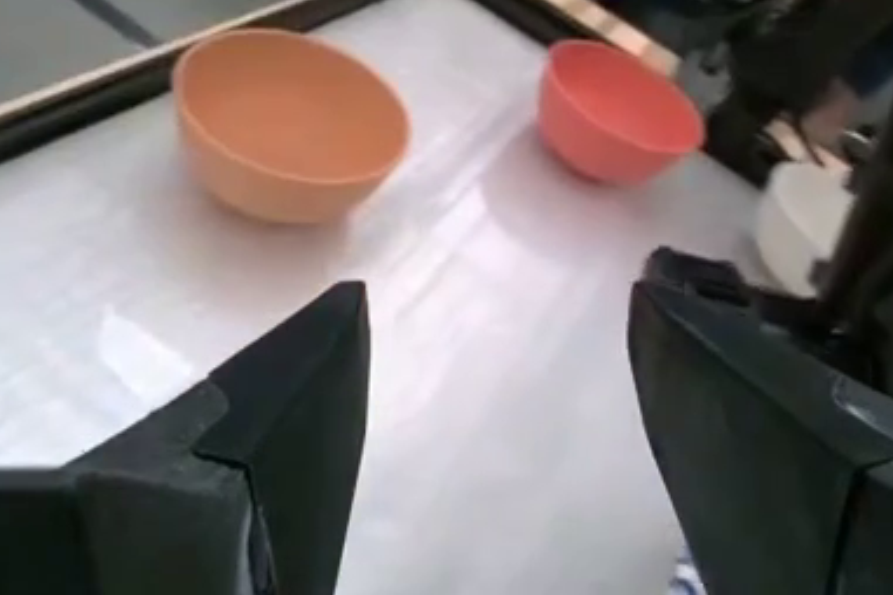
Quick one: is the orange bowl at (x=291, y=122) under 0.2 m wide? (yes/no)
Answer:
yes
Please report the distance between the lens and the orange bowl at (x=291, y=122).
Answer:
roughly 54.6 cm
